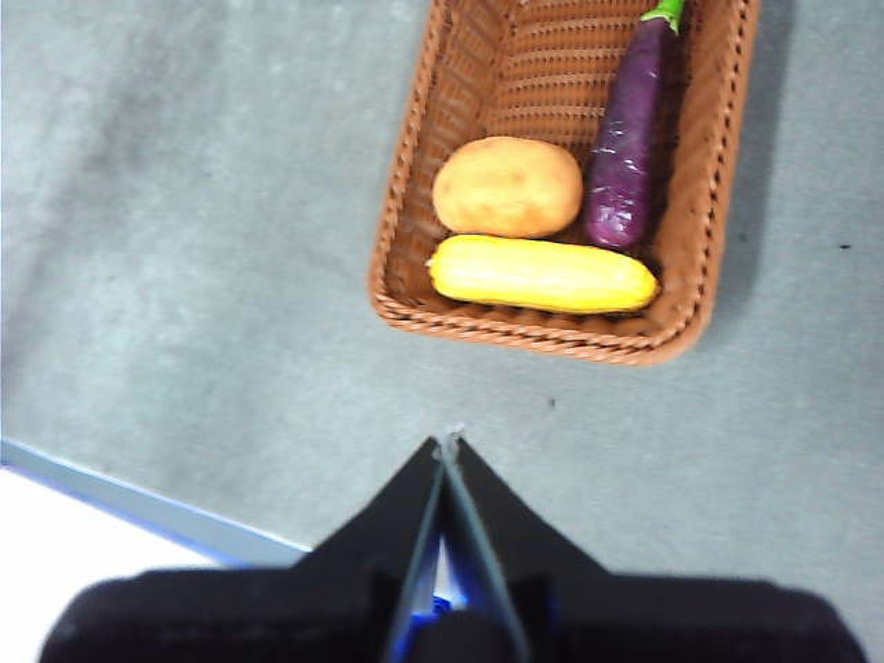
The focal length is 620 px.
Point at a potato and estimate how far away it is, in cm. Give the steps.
Pixel: (506, 187)
Endpoints: (433, 181), (582, 193)
Span in the image = sqrt((582 - 433)^2 + (193 - 181)^2) = 149 px
True span: about 8.8 cm
Depth = focal length * true span / span in the image = 620 * 8.8 / 149 = 36.6 cm
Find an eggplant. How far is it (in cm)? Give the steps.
Pixel: (630, 144)
Endpoints: (601, 127), (654, 135)
Span in the image = sqrt((654 - 601)^2 + (135 - 127)^2) = 54 px
True span: about 3.0 cm
Depth = focal length * true span / span in the image = 620 * 3.0 / 54 = 34.4 cm
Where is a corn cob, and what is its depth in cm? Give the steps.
Pixel: (543, 276)
Endpoints: (428, 262), (657, 290)
Span in the image = sqrt((657 - 428)^2 + (290 - 262)^2) = 231 px
True span: about 13.3 cm
Depth = focal length * true span / span in the image = 620 * 13.3 / 231 = 35.7 cm
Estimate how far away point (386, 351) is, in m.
0.43
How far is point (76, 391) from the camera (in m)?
0.51
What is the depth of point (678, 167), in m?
0.37
